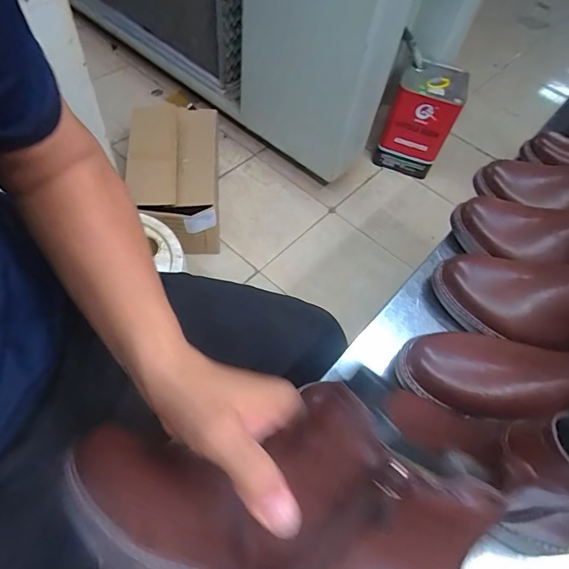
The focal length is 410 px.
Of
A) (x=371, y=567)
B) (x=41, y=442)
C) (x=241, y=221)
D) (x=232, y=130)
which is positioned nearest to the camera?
(x=371, y=567)

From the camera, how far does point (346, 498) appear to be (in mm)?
226

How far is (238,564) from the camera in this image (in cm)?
23.7

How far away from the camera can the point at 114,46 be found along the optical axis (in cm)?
185.6

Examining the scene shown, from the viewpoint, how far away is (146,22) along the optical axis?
1.692 metres

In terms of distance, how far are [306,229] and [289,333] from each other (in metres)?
0.914

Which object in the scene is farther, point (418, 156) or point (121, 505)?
point (418, 156)

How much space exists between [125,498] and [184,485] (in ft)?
0.130

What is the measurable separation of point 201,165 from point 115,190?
3.461 feet

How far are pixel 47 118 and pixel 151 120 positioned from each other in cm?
118.8

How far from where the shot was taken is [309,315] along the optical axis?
1.874 ft

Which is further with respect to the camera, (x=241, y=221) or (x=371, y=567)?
(x=241, y=221)

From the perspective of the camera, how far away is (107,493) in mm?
254

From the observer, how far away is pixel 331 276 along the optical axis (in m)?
1.384

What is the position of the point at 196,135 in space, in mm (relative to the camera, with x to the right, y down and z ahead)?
(-285, -484, 1339)

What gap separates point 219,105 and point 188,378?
64.22 inches

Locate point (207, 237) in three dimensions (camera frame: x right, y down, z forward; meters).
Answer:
(-0.237, -0.143, 1.267)

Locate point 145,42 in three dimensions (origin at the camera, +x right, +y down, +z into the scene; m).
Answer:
(-0.594, -1.032, 1.756)

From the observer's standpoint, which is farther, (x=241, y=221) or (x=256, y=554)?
(x=241, y=221)

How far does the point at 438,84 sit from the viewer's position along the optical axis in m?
1.484

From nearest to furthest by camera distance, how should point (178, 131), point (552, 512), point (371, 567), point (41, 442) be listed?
point (371, 567) → point (552, 512) → point (41, 442) → point (178, 131)

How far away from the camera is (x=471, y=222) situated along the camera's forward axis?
508 mm

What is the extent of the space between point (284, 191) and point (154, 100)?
2.397ft
